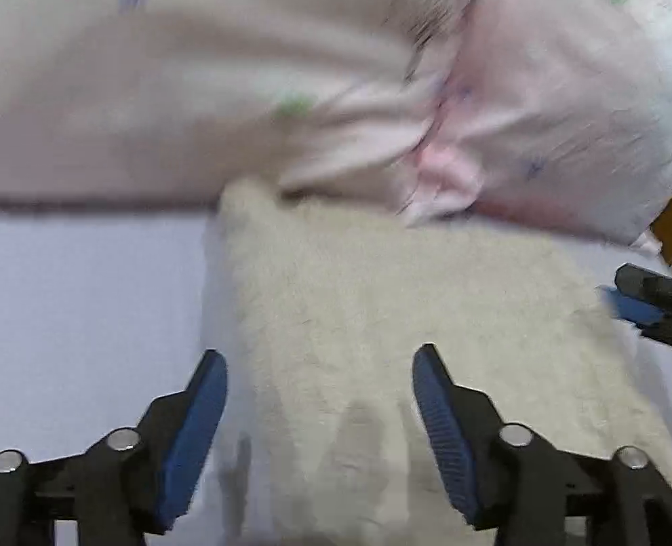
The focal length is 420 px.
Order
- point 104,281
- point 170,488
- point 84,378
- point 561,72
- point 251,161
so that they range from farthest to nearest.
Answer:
point 561,72, point 251,161, point 104,281, point 84,378, point 170,488

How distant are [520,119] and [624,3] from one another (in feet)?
0.615

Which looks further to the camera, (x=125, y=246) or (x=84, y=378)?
(x=125, y=246)

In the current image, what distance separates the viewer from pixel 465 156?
1.100 ft

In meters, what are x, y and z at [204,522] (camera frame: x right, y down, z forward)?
(-0.054, 0.105, 0.146)

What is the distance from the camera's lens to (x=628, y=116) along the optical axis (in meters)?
0.330

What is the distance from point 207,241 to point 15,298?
119 millimetres

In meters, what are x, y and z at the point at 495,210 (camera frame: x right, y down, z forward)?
(0.157, -0.060, 0.387)

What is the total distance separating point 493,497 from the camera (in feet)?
0.218

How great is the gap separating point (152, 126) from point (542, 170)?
0.336m

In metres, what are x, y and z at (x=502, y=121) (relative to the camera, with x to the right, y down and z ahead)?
(0.142, -0.127, 0.319)

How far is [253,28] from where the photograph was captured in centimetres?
19.5

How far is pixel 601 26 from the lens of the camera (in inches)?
11.03

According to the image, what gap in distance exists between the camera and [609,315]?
0.256m

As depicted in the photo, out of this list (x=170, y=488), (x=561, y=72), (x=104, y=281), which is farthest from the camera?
(x=561, y=72)

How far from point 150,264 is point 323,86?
145 millimetres

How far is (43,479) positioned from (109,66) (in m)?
0.190

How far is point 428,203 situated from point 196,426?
28.1cm

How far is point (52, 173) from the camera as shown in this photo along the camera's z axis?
191 mm

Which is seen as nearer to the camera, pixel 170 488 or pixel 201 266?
pixel 170 488

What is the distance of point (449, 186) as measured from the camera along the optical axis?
33.4cm

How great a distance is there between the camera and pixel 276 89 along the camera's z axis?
0.726ft
